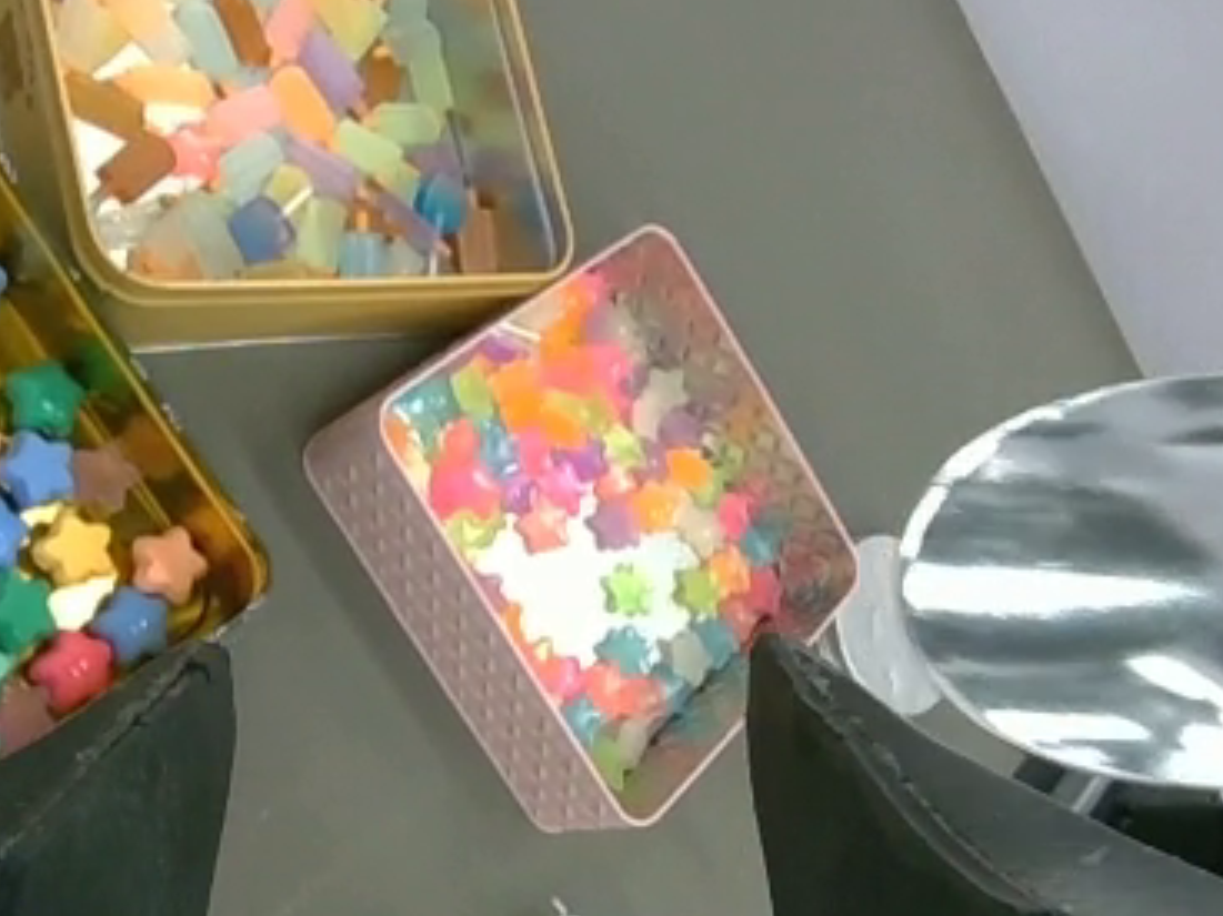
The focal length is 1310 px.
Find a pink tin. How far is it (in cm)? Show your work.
Pixel: (581, 501)
Opposite edges: (477, 335), (731, 737)
Size in the image = √((731 - 477)² + (737 - 335)²) = 476 px
Real size ≈ 17.7 cm
Distance = focal length · real size / size in the image = 1310 · 17.7 / 476 = 48.7 cm
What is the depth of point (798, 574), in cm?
55.7
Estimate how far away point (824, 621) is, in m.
0.523
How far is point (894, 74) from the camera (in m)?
0.727
